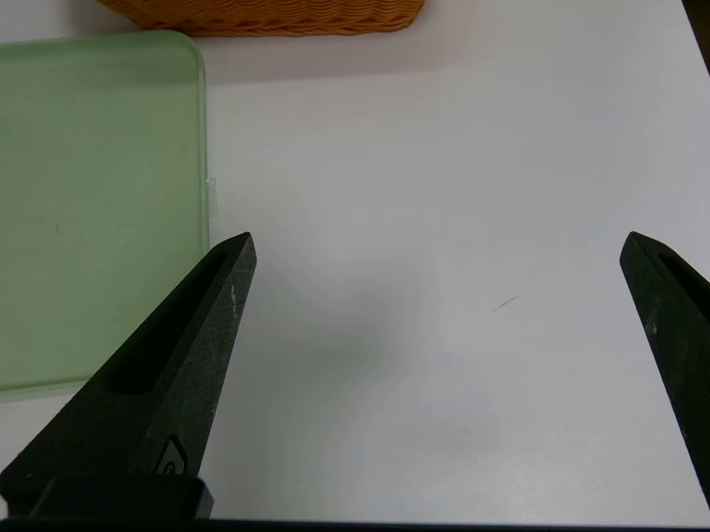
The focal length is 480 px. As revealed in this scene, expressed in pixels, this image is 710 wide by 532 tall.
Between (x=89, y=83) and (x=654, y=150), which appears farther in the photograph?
(x=89, y=83)

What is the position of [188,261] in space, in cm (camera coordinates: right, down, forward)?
(-11.4, -0.3, 34.2)

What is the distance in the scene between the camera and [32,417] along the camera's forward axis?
12.49 inches

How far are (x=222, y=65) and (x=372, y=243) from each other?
0.193 meters

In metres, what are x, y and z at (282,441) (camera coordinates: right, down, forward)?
(-0.044, 0.110, 0.303)

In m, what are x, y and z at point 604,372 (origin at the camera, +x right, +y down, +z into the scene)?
(0.165, 0.071, 0.303)

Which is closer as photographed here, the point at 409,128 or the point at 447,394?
the point at 447,394

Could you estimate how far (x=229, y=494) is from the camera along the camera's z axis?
0.296 meters

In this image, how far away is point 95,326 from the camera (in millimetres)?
332

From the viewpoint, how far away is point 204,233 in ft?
1.136

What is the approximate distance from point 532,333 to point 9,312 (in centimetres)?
35.0

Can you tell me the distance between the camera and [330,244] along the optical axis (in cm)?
34.1

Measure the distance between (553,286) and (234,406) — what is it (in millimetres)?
227

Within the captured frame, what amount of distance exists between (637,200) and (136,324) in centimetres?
36.4

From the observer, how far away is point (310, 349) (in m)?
0.319

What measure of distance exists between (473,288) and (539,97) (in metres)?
0.168

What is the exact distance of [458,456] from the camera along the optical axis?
0.294m

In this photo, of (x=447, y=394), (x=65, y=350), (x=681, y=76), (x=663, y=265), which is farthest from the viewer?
(x=681, y=76)

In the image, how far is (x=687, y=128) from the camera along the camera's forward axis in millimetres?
353

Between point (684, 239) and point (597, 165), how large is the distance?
0.082 meters

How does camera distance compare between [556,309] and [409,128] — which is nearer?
[556,309]

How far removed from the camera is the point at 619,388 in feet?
0.982

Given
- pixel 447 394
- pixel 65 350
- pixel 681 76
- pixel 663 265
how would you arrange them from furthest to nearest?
pixel 681 76
pixel 65 350
pixel 447 394
pixel 663 265
